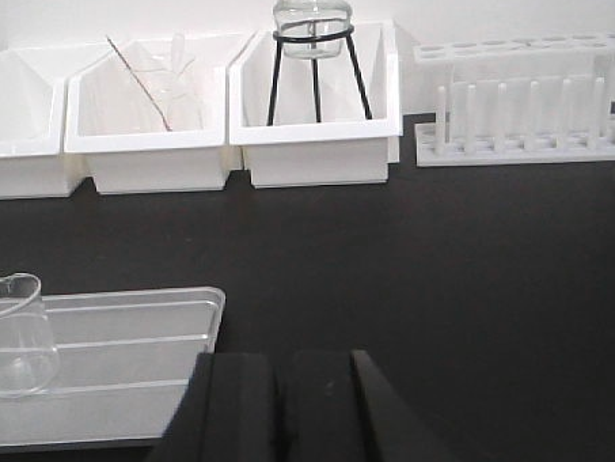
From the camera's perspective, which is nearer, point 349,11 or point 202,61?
point 349,11

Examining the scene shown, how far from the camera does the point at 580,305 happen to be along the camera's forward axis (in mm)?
436

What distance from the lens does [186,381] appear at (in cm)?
38.7

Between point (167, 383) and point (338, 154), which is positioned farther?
point (338, 154)

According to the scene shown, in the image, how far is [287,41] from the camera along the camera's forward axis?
25.42 inches

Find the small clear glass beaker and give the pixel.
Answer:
(11, 334)

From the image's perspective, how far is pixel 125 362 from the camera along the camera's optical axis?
1.340 ft

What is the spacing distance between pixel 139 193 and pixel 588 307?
420 mm

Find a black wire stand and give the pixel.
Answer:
(311,22)

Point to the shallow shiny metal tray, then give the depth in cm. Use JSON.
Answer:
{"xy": [139, 401], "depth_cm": 37.4}

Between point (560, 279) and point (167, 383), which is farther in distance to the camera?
point (560, 279)

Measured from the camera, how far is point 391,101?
598mm

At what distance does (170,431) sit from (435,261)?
42.0 centimetres

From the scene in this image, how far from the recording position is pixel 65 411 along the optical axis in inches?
14.62

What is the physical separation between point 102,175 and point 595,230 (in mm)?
441

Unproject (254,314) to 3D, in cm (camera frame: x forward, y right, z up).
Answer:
(45.2, -3.6, -5.6)

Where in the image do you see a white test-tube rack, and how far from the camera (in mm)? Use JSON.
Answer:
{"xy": [539, 103], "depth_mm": 656}

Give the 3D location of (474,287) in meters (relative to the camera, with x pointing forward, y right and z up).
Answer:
(0.463, 0.113, -0.038)

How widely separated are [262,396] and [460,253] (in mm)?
424

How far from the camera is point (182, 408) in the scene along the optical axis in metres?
0.098

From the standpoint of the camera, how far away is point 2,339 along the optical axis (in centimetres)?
38.8
